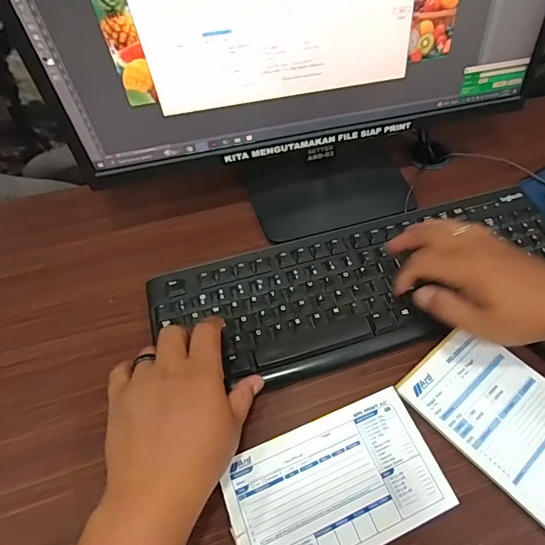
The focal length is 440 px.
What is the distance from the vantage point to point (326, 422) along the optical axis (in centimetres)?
37.4

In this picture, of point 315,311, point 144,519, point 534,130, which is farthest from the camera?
point 534,130

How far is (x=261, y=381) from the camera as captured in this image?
38.6 centimetres

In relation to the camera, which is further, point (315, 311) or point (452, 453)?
point (315, 311)

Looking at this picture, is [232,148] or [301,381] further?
[232,148]

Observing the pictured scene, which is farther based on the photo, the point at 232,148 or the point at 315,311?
the point at 232,148

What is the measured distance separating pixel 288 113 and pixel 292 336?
0.276 m

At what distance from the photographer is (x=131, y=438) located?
30.1cm

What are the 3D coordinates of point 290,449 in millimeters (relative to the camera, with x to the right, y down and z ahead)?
(17, 147, 363)

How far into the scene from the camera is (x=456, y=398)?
1.192ft

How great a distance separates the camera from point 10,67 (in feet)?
1.722

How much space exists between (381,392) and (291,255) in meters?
0.171

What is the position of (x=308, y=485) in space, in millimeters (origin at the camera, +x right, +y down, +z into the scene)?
(31, 170, 344)

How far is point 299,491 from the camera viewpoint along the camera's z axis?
34.3 centimetres

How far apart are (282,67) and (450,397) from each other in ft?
1.126

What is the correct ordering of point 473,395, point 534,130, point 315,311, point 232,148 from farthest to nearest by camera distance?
point 534,130
point 232,148
point 315,311
point 473,395

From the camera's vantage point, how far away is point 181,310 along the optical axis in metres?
0.446

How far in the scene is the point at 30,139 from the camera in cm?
59.2

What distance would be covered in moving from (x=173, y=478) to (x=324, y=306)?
0.206 m

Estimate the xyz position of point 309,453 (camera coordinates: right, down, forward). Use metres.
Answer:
(0.033, 0.150, 0.359)

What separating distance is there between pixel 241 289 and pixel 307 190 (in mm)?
169

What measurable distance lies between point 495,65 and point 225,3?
29.7 centimetres

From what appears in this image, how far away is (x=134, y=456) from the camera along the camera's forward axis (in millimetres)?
291
